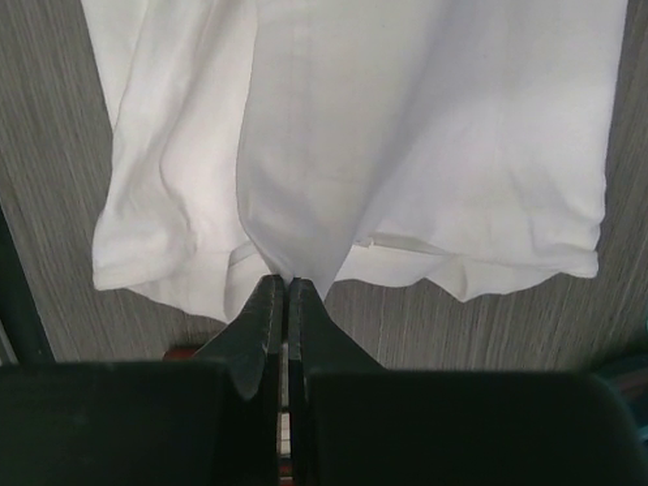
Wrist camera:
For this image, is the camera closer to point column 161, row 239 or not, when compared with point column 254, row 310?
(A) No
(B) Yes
A

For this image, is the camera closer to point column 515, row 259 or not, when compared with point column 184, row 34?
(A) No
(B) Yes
A

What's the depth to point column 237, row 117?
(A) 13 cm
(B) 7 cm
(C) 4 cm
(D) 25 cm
D

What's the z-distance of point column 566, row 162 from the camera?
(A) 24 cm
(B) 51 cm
A

